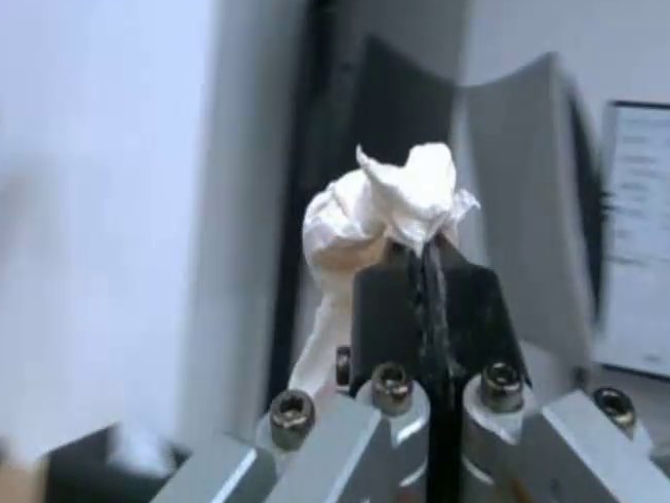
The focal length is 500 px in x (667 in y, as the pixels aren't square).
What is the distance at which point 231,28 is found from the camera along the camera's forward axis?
74.5cm

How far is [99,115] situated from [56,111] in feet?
0.299

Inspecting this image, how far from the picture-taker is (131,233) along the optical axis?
2.613 ft

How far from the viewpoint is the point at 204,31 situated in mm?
739

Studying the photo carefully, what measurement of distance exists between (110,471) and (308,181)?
1.299ft

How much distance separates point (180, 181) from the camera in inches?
29.99

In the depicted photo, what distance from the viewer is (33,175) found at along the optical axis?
2.884ft

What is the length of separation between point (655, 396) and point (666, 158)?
2.931ft

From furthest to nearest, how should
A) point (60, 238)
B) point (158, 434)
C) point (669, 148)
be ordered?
point (669, 148) → point (60, 238) → point (158, 434)

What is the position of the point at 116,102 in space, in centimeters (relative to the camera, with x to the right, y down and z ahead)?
(-33.9, -17.5, 80.9)

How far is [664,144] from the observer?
91.85 inches

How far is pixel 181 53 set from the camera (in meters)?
0.758

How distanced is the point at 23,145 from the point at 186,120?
0.336 metres

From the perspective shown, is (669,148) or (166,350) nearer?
(166,350)

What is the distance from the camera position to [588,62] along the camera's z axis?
233.6 cm

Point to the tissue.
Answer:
[387, 204]

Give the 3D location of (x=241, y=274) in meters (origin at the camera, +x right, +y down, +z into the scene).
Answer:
(-0.153, 0.028, 0.846)

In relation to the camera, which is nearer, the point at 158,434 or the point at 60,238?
the point at 158,434
